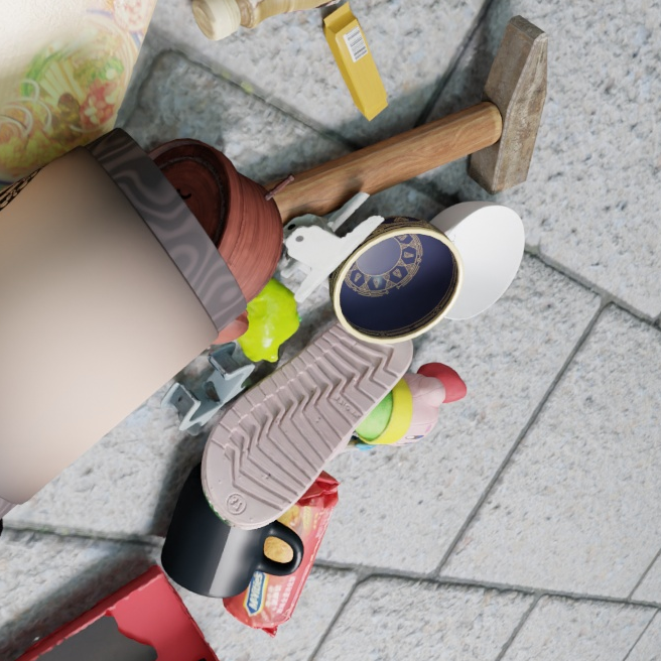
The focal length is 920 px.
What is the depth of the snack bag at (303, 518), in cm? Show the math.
Edge pixels: (337, 482), (242, 623)
Real span across the line of sight ≈ 16.4 cm
Span in pixels = √((337 − 242)² + (623 − 482)²) = 170 px
Depth = focal length × real span / span in pixels = 920 × 16.4 / 170 = 88.8 cm
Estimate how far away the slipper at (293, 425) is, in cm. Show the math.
Edge pixels: (405, 341), (240, 528)
Real span across the line of sight ≈ 21.8 cm
Span in pixels = √((405 − 240)² + (528 − 341)²) = 249 px
Depth = focal length × real span / span in pixels = 920 × 21.8 / 249 = 80.5 cm
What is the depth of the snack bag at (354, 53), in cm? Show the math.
Edge pixels: (330, 5), (377, 115)
Real span across the line of sight ≈ 9.3 cm
Span in pixels = √((377 − 330)² + (115 − 5)²) = 120 px
Depth = focal length × real span / span in pixels = 920 × 9.3 / 120 = 71.3 cm
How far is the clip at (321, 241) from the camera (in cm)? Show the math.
Edge pixels: (367, 193), (279, 281)
Real span across the line of sight ≈ 9.8 cm
Span in pixels = √((367 − 279)² + (281 − 193)²) = 124 px
Depth = focal length × real span / span in pixels = 920 × 9.8 / 124 = 72.7 cm
